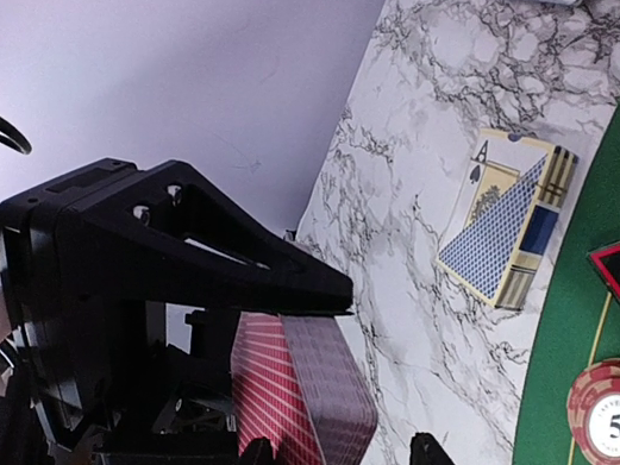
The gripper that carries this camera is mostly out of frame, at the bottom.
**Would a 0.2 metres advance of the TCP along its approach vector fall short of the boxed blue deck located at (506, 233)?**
no

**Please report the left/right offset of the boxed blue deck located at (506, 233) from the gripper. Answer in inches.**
right: 3.4

